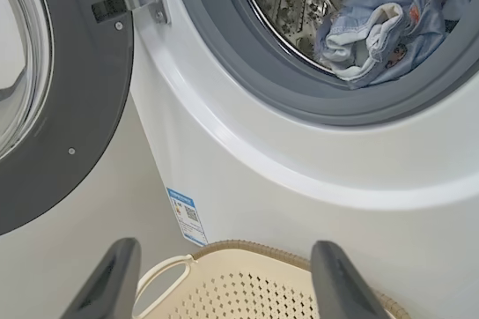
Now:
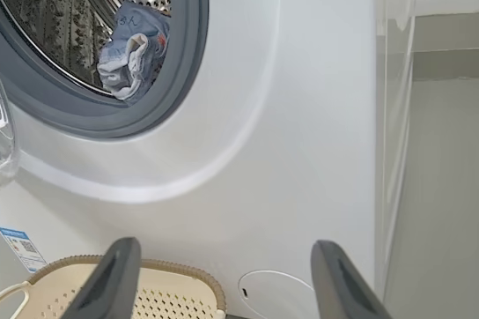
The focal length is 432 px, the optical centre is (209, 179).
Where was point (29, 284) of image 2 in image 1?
[192, 258]
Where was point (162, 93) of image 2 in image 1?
[424, 83]
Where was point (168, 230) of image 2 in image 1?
[364, 243]
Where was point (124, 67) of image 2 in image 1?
[359, 42]
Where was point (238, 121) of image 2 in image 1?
out of view
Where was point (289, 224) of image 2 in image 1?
out of view
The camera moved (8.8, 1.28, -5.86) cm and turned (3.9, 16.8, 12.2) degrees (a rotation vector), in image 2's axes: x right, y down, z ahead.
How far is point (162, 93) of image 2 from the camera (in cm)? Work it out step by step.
Match in image 1: (424, 83)
Lens distortion: small
Without the rotation = (424, 83) rotated by (-3.9, -16.8, -12.2) degrees = (263, 94)
Shift in x = 263 − 162 = 101 px
Pixels from centre = 263 − 209 = 54 px
Depth = (focal length × move right − pixels from centre × move ahead) ÷ shift = (432 × 8.8 − 54 × (-5.86)) ÷ 101 = (3801.6 − (-316.44)) ÷ 101 = 4118.04 ÷ 101 = 40.8 cm
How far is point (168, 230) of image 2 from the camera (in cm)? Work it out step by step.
Match in image 1: (364, 243)
Lens distortion: small
Without the rotation = (364, 243) rotated by (-3.9, -16.8, -12.2) degrees = (245, 249)
Shift in x = 245 − 168 = 77 px
Pixels from centre = 245 − 209 = 36 px
Depth = (focal length × move right − pixels from centre × move ahead) ÷ shift = (432 × 8.8 − 36 × (-5.86)) ÷ 77 = (3801.6 − (-210.96)) ÷ 77 = 4012.56 ÷ 77 = 52.1 cm
